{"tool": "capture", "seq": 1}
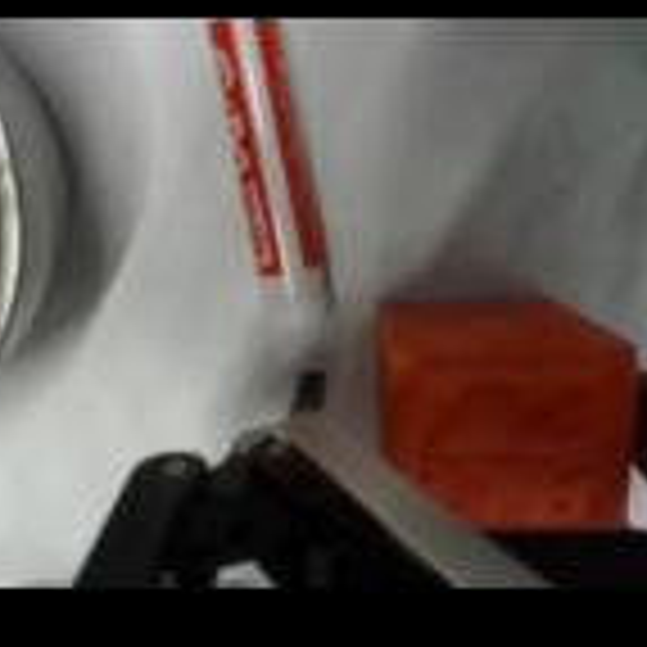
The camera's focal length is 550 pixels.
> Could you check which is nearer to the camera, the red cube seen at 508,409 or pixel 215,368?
The red cube seen at 508,409.
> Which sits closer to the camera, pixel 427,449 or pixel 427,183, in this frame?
Pixel 427,449.
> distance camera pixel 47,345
175 millimetres.
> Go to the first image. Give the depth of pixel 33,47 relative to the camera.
153 millimetres.
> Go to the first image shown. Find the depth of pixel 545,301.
162 millimetres.
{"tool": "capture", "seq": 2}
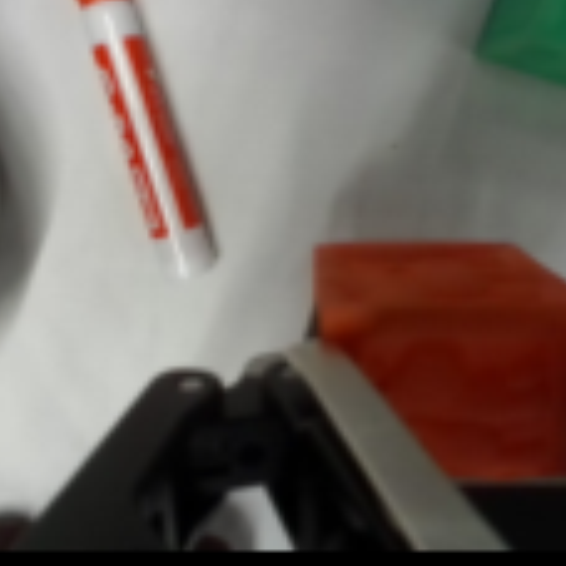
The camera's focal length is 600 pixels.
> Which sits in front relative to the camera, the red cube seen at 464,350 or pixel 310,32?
The red cube seen at 464,350.
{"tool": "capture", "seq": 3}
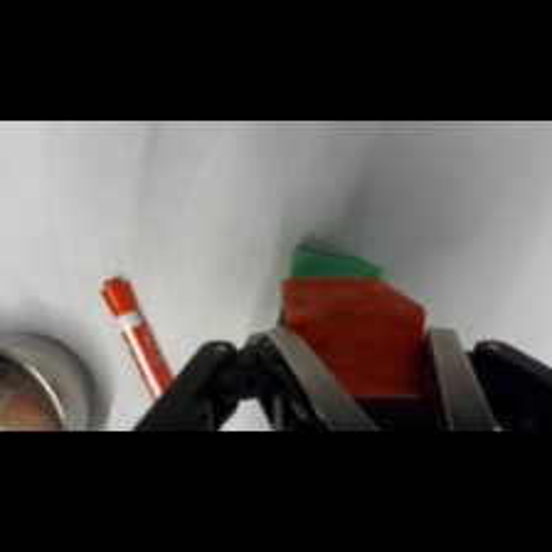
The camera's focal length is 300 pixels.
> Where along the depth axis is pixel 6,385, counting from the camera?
204 millimetres.
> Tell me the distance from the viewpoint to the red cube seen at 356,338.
117 millimetres.
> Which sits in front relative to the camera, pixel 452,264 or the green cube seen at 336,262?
The green cube seen at 336,262.
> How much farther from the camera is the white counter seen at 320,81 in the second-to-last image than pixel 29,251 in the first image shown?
80 millimetres.
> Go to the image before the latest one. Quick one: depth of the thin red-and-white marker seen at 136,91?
195 millimetres.
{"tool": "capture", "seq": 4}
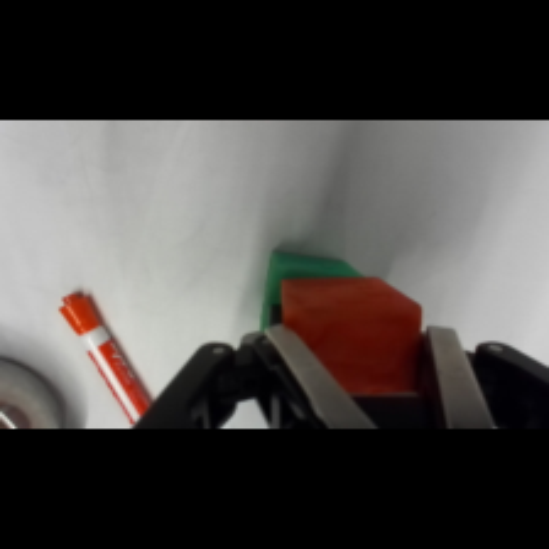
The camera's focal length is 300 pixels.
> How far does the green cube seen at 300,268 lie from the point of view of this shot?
176 millimetres.
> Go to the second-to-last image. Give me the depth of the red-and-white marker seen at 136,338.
234 millimetres.
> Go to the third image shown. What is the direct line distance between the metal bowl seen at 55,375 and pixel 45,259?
93 millimetres.
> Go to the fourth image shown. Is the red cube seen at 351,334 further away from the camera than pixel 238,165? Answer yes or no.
No.
